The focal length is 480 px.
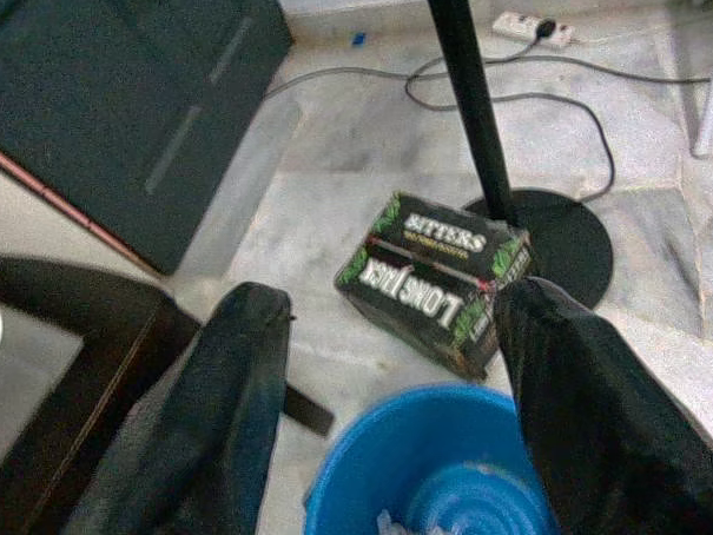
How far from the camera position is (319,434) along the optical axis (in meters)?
0.730

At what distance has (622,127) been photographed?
80.9 centimetres

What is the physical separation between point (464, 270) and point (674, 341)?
12.03 inches

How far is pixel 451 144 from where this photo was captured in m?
0.924

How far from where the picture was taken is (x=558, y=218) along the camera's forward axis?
750 millimetres

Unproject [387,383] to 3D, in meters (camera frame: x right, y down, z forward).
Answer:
(0.048, 0.182, 0.743)

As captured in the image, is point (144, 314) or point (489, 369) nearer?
point (144, 314)

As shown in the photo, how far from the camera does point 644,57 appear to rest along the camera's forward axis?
2.829 ft

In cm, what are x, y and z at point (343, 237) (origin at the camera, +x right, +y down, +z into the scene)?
(-2.4, -5.6, 90.1)

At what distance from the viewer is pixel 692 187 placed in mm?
720

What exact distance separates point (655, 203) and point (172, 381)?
83.3 centimetres

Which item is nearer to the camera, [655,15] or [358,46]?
[655,15]

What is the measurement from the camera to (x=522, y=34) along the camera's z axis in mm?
990

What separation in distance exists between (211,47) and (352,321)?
26.61 inches

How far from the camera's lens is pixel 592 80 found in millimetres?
877

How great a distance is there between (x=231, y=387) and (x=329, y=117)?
1.078 meters

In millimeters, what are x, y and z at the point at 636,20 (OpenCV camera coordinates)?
(546, -481, 909)

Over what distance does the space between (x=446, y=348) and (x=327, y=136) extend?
0.633 m

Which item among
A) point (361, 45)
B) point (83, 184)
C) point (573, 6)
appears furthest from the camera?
point (361, 45)

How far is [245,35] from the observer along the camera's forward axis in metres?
1.108

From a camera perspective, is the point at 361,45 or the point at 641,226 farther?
the point at 361,45

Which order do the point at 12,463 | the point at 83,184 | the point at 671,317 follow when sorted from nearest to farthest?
the point at 12,463, the point at 671,317, the point at 83,184

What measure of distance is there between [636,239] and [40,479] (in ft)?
2.546
